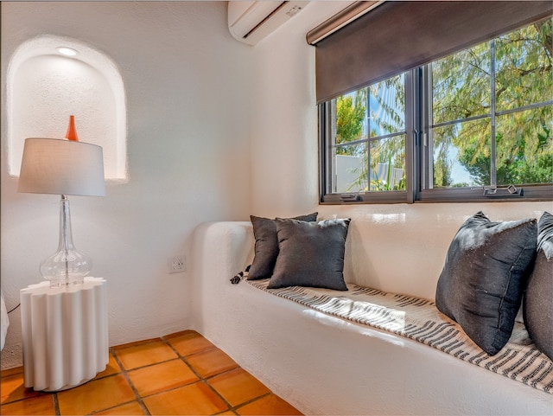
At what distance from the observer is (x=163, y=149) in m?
2.44

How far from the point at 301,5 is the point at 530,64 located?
4.54ft

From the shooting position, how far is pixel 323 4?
2227mm

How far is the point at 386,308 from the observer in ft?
4.87

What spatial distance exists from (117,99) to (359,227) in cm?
178

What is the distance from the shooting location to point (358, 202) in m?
2.12

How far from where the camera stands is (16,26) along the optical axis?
6.43 feet

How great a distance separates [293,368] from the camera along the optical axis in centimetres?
155

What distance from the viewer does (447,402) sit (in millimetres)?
1022

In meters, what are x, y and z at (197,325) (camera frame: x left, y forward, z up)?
(0.54, 2.46, -0.81)

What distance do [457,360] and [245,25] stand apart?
2.45m

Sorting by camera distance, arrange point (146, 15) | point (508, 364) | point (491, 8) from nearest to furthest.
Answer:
1. point (508, 364)
2. point (491, 8)
3. point (146, 15)

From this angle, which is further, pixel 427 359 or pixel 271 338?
pixel 271 338

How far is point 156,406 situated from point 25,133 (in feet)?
5.63

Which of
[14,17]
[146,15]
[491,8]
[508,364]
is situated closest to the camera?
[508,364]

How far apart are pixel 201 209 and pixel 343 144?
3.61ft

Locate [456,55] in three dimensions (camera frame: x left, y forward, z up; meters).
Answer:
(-0.88, 1.75, 0.74)

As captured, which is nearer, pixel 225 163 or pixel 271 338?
pixel 271 338

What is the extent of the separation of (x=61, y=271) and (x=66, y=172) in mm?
508

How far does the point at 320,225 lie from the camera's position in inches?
77.5

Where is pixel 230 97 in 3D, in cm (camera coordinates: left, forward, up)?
(35, 275, 85)

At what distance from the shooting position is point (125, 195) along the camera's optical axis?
2287 millimetres

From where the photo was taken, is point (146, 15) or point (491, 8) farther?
point (146, 15)
